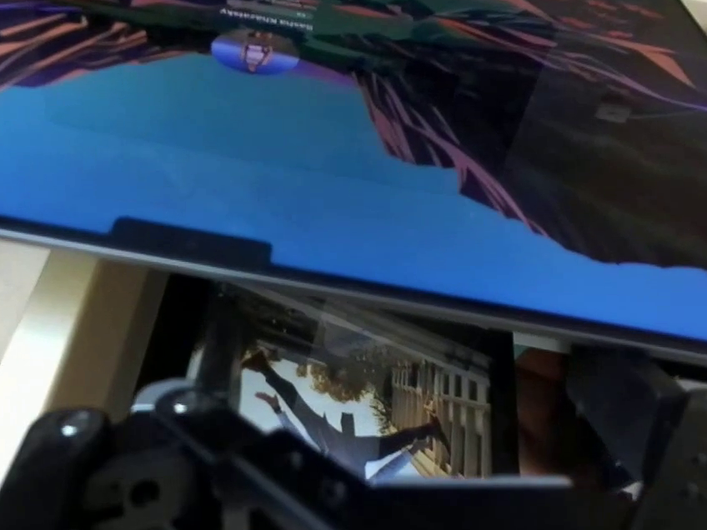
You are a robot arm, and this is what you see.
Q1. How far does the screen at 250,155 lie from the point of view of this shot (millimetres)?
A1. about 158 millimetres

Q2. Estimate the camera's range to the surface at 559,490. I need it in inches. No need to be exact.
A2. about 4 inches

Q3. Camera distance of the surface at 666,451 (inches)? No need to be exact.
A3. about 4 inches

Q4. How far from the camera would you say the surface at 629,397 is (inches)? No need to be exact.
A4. about 5 inches

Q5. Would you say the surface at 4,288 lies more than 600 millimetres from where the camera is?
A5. no

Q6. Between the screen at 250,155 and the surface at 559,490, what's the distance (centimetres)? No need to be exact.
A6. about 11 centimetres

